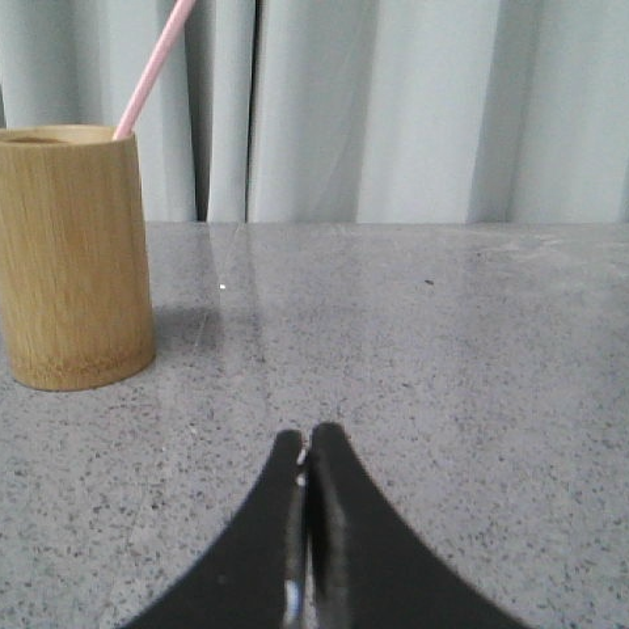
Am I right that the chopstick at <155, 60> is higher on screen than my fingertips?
Yes.

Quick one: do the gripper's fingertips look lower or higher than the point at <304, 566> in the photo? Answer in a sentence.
In the photo, the gripper's fingertips appear higher than the point at <304, 566>.

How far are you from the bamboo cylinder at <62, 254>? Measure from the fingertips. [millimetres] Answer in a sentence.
The distance from the fingertips to the bamboo cylinder at <62, 254> is 236 millimetres.

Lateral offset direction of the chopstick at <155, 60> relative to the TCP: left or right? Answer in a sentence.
From the hand's current position, the chopstick at <155, 60> is to the left.

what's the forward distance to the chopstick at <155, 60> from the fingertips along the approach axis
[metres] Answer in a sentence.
In the gripper's forward direction, the gap from the tips to the chopstick at <155, 60> measures 0.255 metres.

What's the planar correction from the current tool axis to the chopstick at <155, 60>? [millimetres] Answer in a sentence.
The alignment correction needed for the chopstick at <155, 60> in gripper coordinates is 82 millimetres left and 69 millimetres up.

